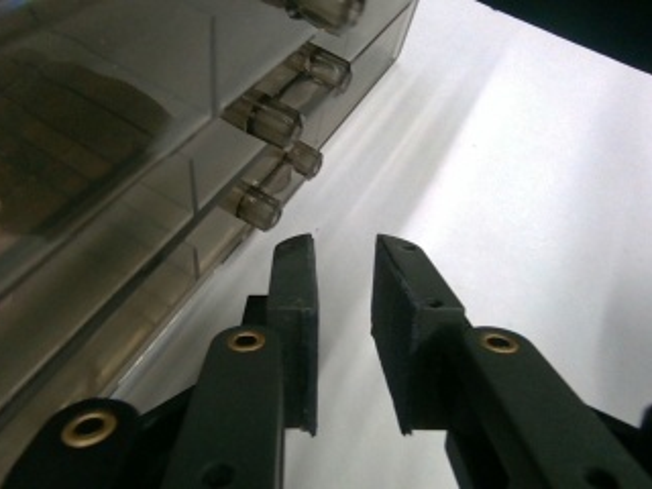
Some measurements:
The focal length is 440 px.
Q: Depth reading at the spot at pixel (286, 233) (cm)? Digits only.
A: 15
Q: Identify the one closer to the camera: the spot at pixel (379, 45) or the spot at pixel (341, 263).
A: spot at pixel (341, 263)
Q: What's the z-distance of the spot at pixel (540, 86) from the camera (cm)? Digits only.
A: 22
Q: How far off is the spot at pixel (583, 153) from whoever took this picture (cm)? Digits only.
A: 20
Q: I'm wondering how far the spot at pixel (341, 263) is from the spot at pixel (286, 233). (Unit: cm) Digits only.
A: 2
